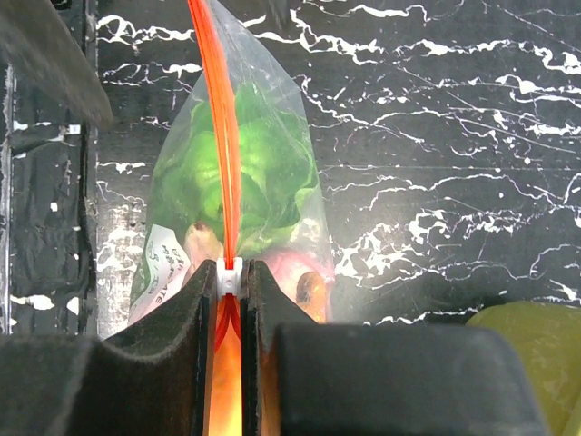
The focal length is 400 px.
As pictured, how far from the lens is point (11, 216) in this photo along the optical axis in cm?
33.9

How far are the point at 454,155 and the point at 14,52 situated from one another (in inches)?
16.19

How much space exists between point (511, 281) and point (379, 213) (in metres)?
0.162

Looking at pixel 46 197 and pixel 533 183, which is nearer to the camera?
pixel 46 197

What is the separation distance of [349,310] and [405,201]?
0.125 m

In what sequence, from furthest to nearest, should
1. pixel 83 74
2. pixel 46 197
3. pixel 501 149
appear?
pixel 501 149, pixel 46 197, pixel 83 74

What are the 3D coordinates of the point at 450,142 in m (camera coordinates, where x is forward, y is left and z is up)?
(0.427, -0.166, 0.079)

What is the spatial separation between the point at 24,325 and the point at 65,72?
325 millimetres

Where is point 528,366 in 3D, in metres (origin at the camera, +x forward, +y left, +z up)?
(0.310, -0.178, -0.112)

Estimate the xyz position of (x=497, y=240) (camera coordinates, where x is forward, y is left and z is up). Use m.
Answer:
(0.433, -0.216, -0.024)

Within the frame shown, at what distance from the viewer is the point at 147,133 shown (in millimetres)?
366

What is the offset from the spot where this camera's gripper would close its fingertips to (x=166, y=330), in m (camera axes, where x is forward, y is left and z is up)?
(-0.069, 0.003, -0.004)

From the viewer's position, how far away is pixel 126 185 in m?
0.360

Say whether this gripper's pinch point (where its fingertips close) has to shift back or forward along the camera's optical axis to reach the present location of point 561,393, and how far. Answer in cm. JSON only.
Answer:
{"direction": "forward", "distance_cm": 12.7}

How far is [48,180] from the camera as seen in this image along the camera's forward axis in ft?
1.142

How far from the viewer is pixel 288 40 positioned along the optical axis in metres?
0.397

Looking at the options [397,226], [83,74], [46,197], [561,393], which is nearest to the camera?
[83,74]

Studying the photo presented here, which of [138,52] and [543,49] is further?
[543,49]

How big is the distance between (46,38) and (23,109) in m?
0.305

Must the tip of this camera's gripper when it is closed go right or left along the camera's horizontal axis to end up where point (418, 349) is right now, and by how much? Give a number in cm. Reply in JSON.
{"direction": "right", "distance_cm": 3.3}

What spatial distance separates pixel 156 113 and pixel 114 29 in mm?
91

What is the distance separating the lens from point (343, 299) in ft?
1.303

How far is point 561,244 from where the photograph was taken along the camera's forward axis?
44.8 centimetres

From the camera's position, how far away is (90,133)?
14.05 inches

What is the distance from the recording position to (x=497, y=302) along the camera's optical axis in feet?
1.411

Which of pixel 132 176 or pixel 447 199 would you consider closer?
pixel 132 176

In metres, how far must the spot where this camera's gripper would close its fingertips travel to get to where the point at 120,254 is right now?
0.250
